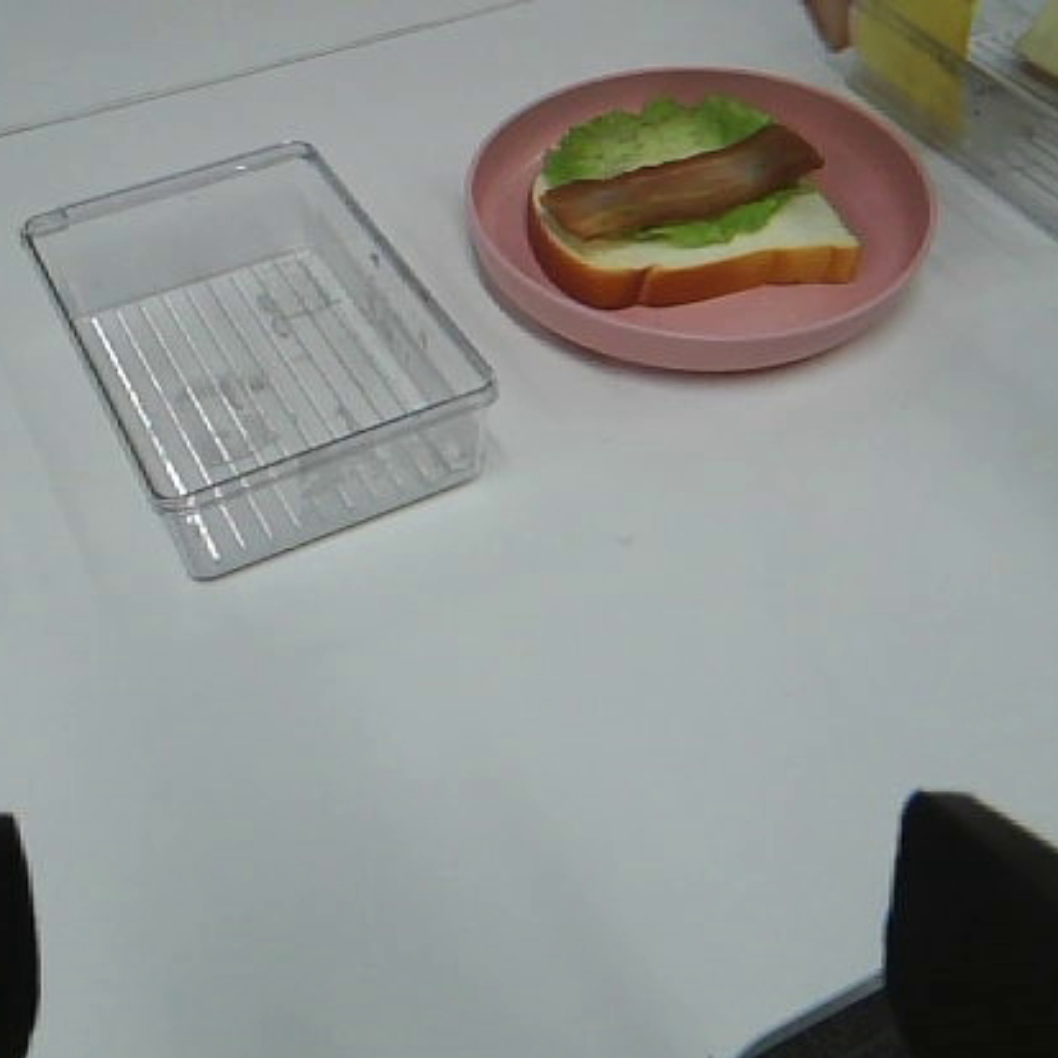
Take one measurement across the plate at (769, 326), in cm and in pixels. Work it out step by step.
Actual size ≈ 20.5 cm
Edges: (470, 219), (933, 219)
Size in pixels = 933 − 470 = 463 px
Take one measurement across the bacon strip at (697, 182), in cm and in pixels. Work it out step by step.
Actual size ≈ 12.7 cm
Edges: (559, 223), (815, 148)
Size in pixels = √((815 − 559)² + (223 − 148)²) = 267 px
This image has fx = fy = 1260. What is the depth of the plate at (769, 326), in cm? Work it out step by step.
Distance from the camera = focal length × actual size ÷ size in pixels = 1260 × 20.5 ÷ 463 = 55.8 cm
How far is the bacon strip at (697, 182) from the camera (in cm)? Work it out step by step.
Distance from the camera = focal length × actual size ÷ size in pixels = 1260 × 12.7 ÷ 267 = 59.9 cm
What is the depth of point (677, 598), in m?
0.458
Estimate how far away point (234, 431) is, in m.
0.519
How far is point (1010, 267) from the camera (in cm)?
58.2
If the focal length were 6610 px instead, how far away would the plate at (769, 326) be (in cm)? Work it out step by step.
Distance from the camera = focal length × actual size ÷ size in pixels = 6610 × 20.5 ÷ 463 = 292.7 cm
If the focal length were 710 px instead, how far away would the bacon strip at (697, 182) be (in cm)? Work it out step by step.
Distance from the camera = focal length × actual size ÷ size in pixels = 710 × 12.7 ÷ 267 = 33.8 cm
